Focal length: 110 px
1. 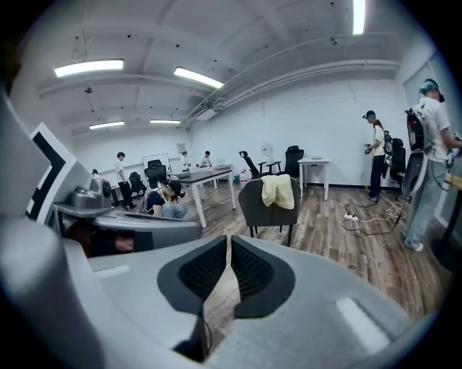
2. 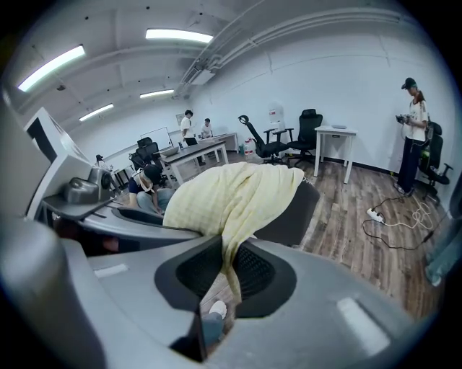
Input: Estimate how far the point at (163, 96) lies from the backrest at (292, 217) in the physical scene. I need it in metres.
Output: 5.92
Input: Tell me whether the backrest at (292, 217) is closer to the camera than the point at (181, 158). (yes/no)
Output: Yes
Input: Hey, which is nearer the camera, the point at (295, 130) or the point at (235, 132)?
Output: point at (295, 130)
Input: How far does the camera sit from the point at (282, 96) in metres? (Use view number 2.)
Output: 1.89
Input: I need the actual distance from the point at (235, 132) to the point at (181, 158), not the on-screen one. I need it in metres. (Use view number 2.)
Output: 2.63
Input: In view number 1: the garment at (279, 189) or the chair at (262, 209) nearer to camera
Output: garment
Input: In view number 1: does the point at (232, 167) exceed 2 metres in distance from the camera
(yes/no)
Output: Yes
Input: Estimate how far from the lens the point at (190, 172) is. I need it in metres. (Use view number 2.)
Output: 2.86
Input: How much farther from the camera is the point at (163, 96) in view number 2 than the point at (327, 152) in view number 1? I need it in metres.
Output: 1.56
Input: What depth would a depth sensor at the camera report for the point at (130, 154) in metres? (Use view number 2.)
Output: 3.24
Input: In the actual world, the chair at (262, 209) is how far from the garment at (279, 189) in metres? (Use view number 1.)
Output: 0.21
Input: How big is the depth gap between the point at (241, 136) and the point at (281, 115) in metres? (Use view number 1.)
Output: 1.02
